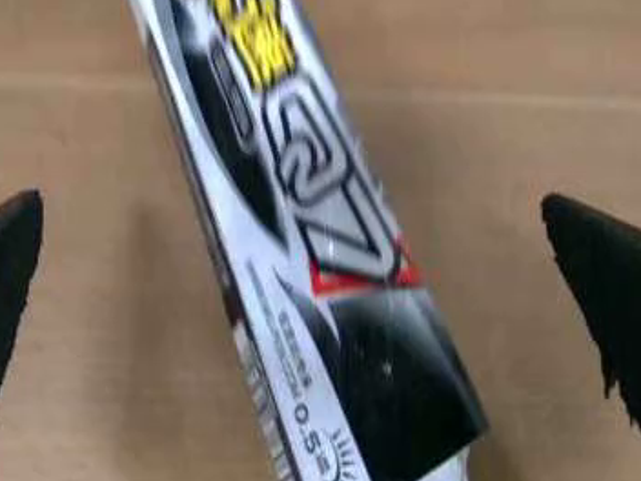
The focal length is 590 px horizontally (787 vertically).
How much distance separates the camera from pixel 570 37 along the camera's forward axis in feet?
0.747

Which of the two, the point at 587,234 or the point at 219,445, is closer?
the point at 587,234

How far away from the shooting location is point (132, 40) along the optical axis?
0.202m

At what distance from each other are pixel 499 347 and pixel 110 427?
0.414ft

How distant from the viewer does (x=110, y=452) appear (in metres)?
0.177

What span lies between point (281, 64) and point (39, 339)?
10.1cm

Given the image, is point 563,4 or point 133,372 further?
point 563,4

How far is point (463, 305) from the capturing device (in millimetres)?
203

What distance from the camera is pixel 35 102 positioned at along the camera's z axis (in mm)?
192

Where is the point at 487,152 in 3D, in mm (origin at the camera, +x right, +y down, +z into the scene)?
(57, -23, 214)

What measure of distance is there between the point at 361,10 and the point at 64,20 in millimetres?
109

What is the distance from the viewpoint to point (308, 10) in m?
0.214

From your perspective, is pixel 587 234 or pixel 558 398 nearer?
pixel 587 234

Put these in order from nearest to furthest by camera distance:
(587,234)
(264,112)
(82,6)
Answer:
(587,234)
(264,112)
(82,6)

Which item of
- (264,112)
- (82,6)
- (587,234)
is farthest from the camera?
(82,6)

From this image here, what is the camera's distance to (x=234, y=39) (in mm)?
163

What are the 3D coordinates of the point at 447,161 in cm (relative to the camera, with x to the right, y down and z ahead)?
(4.3, -2.1, 21.1)

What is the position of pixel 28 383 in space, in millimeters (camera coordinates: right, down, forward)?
(-92, 34, 176)

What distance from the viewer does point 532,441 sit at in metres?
0.198

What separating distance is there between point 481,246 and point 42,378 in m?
0.147

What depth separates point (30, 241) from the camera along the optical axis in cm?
10.7

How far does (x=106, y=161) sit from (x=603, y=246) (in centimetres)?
14.9

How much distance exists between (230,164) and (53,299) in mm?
73
